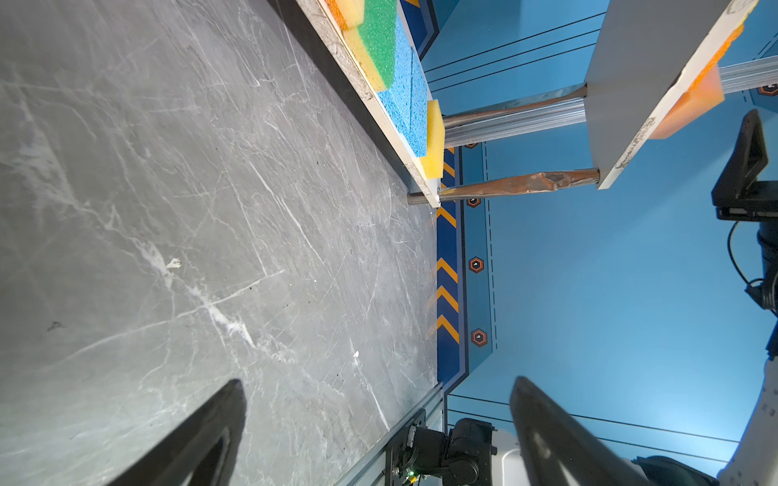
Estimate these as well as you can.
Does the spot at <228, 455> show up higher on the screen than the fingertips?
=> No.
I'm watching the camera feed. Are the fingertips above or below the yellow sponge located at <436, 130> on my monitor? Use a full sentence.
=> In the picture, the fingertips are below the yellow sponge located at <436, 130>.
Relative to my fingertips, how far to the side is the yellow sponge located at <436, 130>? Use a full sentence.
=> To line the gripper up with the yellow sponge located at <436, 130>, it needs to move 0.100 m right.
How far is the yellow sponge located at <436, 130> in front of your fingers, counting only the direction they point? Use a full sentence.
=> The axial distance from the jaws to the yellow sponge located at <436, 130> is 0.410 m.
